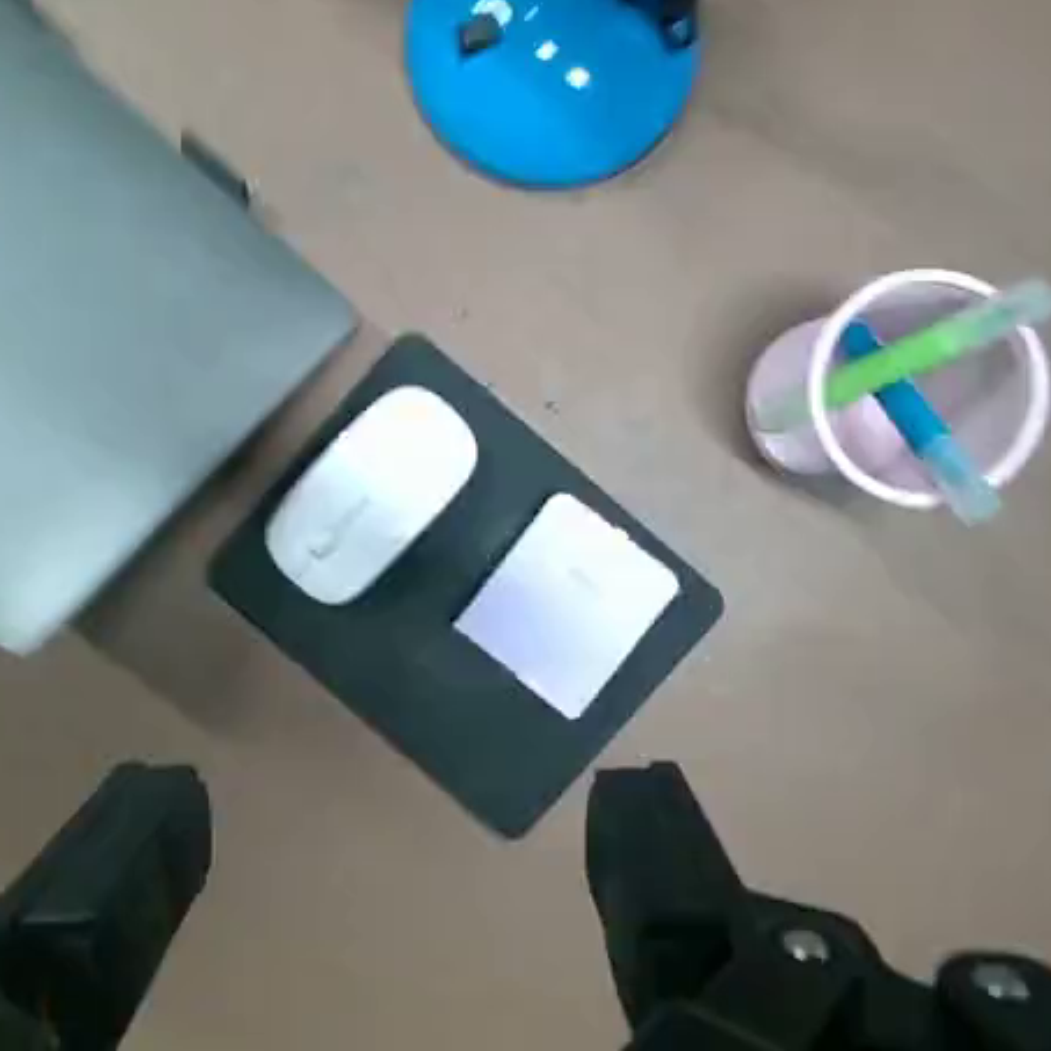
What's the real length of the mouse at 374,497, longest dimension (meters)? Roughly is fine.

0.11

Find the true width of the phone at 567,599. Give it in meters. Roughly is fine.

0.07

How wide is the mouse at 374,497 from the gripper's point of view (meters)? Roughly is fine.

0.05

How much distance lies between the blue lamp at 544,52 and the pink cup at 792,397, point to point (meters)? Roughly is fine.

0.19

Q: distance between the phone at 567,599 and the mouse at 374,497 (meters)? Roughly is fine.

0.10

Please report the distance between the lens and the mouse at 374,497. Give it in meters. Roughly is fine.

0.39

